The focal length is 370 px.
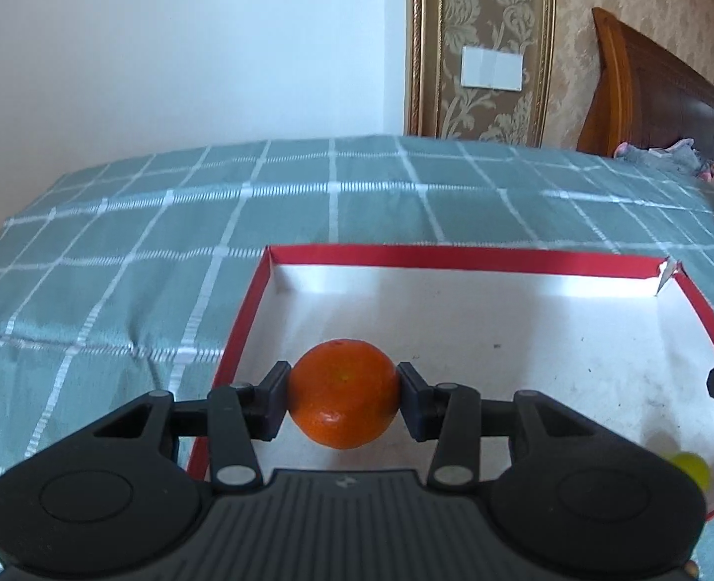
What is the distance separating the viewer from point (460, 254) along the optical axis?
8.88 inches

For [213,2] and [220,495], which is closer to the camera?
[220,495]

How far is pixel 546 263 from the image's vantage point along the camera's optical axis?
22.6cm

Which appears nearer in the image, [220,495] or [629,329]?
[220,495]

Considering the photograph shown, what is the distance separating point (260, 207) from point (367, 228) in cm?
10.6

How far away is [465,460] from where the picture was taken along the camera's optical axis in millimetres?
67

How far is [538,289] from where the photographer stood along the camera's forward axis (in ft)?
0.762

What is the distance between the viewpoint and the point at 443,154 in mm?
445

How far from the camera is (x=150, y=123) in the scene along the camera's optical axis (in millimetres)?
588

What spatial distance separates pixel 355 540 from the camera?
0.046 metres

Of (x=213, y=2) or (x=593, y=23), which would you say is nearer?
(x=213, y=2)

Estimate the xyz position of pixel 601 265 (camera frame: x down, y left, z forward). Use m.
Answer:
(-0.017, -0.177, 0.225)

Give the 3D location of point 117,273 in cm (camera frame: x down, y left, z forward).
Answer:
(-1.2, 19.4, 25.5)

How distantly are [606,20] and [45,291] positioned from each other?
4.235 ft

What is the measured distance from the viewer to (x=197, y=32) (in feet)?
1.686

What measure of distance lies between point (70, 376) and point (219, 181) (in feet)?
0.893

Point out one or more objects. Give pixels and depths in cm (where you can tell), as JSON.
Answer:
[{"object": "orange", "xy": [343, 394], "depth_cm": 12.1}, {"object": "green checked cloth", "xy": [107, 272], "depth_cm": 25.6}, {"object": "shallow red-edged box", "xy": [243, 332], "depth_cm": 18.0}, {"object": "small yellow-green fruit", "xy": [692, 466]}]

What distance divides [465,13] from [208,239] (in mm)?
670
